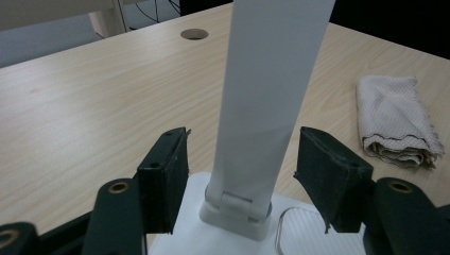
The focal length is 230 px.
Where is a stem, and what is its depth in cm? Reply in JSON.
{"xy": [271, 79], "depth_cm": 10.9}
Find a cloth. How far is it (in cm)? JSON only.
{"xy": [395, 120], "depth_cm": 23.1}
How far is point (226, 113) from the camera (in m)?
0.122
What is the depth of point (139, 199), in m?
0.061
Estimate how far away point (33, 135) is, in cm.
22.6
